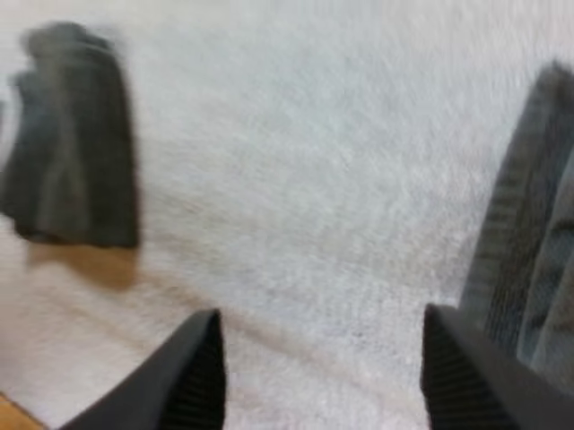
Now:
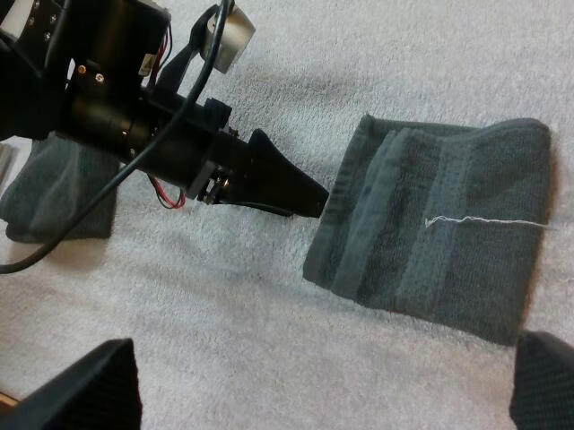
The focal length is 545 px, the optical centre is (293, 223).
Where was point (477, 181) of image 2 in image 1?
out of view
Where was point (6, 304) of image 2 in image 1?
[34, 319]
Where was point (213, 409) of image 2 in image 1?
out of view
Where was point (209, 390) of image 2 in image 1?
out of view
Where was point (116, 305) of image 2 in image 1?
hidden
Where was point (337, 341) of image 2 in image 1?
out of view
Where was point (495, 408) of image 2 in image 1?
out of view
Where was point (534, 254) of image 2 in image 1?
out of view
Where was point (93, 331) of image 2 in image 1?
hidden
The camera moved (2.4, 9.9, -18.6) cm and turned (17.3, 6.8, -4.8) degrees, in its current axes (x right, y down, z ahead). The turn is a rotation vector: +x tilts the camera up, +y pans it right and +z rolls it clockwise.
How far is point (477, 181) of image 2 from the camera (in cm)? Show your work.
In image 1: out of view, so can't triangulate
Depth ≈ 35.7 cm
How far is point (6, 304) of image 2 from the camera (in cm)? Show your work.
In image 1: (34, 319)
Lens distortion: small
Without the rotation = (34, 319) rotated by (-17.3, -6.8, 4.8) degrees = (-101, 488)
Parallax in y = 488 − 304 = 184 px
Pixels from centre = 488 − 223 = 265 px
Depth = (focal length × move down − pixels from centre × move ahead) / parallax = (545 × 9.9 − 265 × (-18.6)) / 184 = (5395.5 − (-4929)) / 184 = 10324.5 / 184 = 56.1 cm
